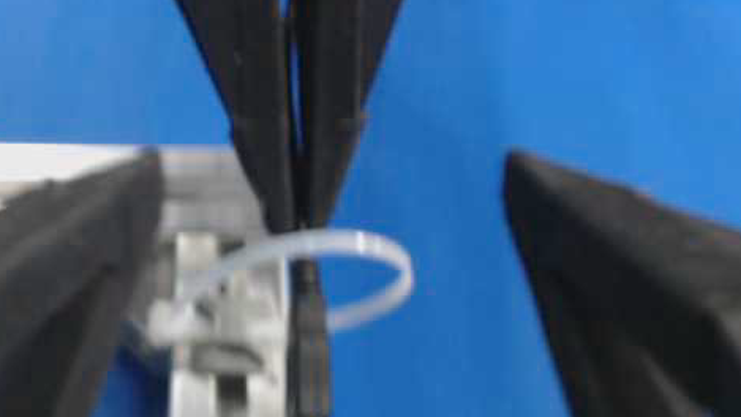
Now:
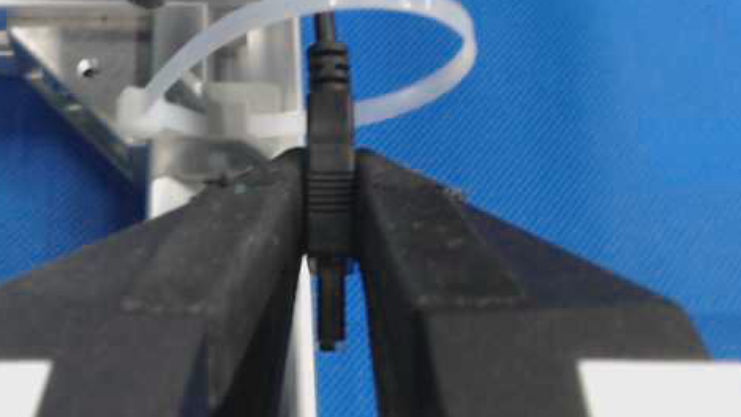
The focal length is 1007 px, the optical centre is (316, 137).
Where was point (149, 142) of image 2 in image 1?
[171, 344]
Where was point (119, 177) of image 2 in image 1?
[143, 368]
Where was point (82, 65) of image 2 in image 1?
hidden
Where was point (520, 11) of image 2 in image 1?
[461, 234]
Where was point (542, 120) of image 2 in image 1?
[479, 322]
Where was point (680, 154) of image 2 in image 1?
hidden
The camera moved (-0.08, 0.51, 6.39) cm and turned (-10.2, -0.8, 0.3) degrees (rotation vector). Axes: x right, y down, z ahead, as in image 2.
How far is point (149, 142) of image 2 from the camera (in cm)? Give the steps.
Match in image 1: (171, 344)
Lens distortion: small
Corrected for the turn = (171, 344) rotated by (10.2, 0.8, -0.3) degrees = (189, 162)
Disparity in x = 189 - 149 = 40 px
Pixels from centre = 189 - 316 = -127 px
Depth = (focal length · move right - pixels from centre · move ahead) / disparity = (1007 · (-0.08) - (-127) · 6.39) / 40 = (-80.56 - (-811.53)) / 40 = 730.97 / 40 = 18.3 cm
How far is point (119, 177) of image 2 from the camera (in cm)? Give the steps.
Match in image 1: (143, 368)
Lens distortion: small
Corrected for the turn = (143, 368) rotated by (10.2, 0.8, -0.3) degrees = (162, 185)
Disparity in x = 162 - 119 = 43 px
Pixels from centre = 162 - 316 = -154 px
Depth = (focal length · move right - pixels from centre · move ahead) / disparity = (1007 · (-0.08) - (-154) · 6.39) / 43 = (-80.56 - (-984.06)) / 43 = 903.5 / 43 = 21.0 cm
